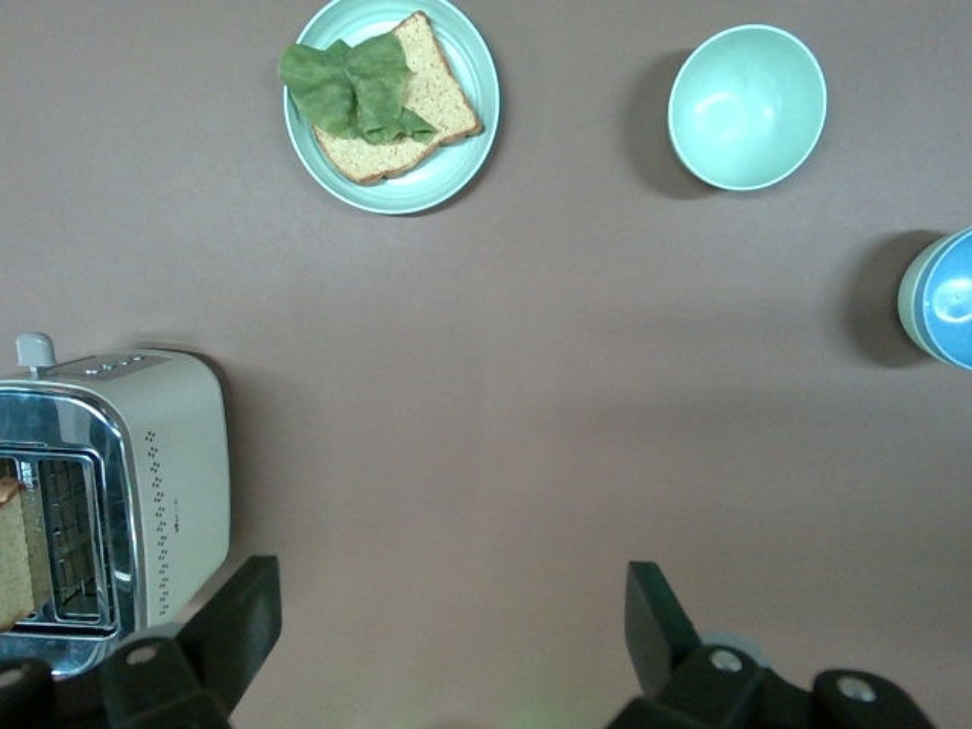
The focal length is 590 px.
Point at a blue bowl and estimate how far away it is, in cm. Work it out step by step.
Location: (747, 105)
Endpoints: (669, 107), (825, 107)
Size in pixels = 825 - 669 = 156 px
Physical size ≈ 13.1 cm
Distance from the camera = focal length × physical size / size in pixels = 590 × 13.1 / 156 = 49.5 cm
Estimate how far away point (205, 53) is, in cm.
55.7
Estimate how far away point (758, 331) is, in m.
0.592
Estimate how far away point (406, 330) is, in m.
0.602
